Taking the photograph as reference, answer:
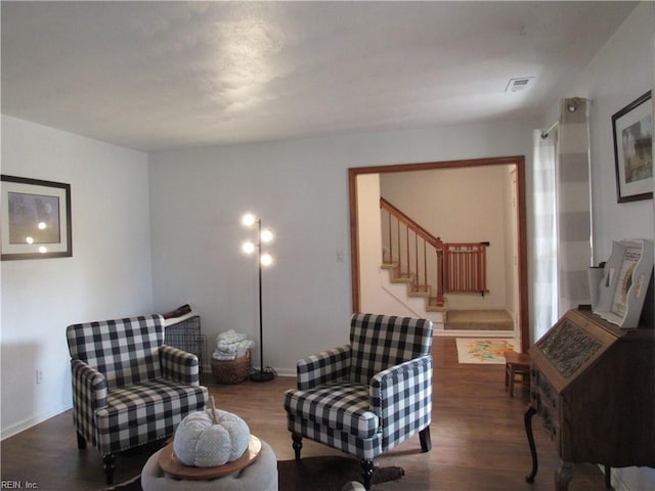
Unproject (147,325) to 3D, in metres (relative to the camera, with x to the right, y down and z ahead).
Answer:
(-1.34, 0.60, 3.31)

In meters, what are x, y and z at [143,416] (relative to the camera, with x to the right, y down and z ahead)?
(-1.10, 1.02, 2.65)

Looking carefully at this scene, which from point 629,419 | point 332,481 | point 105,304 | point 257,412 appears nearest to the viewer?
point 629,419

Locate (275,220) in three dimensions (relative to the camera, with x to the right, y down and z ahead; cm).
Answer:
(-53, -26, 454)

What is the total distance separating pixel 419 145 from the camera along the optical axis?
4180 mm

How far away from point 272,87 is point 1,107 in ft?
6.45

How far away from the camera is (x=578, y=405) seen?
174 cm

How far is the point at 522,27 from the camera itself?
2.15 meters

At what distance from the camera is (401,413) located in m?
2.59

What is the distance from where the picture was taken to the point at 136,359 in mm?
3186

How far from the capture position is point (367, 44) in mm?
2277

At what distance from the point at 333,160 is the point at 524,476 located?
3.04 metres

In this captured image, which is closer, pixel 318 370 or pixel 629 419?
pixel 629 419

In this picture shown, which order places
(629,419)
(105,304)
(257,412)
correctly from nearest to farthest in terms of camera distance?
(629,419) < (257,412) < (105,304)

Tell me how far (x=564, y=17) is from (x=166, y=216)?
13.3 ft

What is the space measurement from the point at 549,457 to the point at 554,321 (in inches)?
42.6

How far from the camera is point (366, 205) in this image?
19.4 ft

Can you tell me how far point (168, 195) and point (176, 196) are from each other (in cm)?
10

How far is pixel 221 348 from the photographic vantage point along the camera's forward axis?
4.30 meters

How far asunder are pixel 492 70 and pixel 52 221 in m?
3.53

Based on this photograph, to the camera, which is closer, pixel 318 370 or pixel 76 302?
pixel 318 370

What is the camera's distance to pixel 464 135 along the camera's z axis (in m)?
4.08

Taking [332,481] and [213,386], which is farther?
[213,386]
